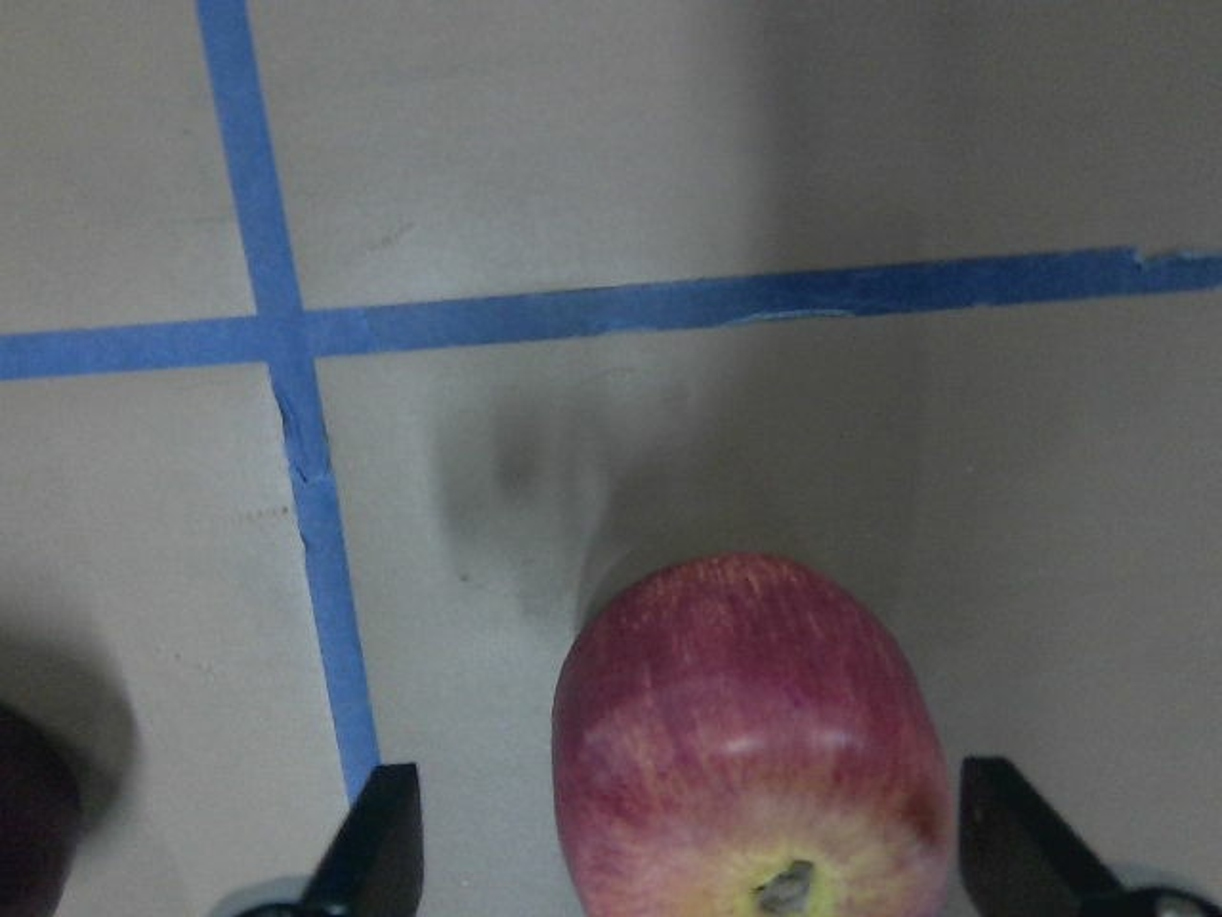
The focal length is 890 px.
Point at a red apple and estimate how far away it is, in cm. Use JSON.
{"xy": [749, 765], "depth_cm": 14.1}
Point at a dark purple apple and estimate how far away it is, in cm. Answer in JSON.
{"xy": [41, 801], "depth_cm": 19.7}
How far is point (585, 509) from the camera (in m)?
0.195
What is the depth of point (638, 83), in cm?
17.1
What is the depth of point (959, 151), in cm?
17.3
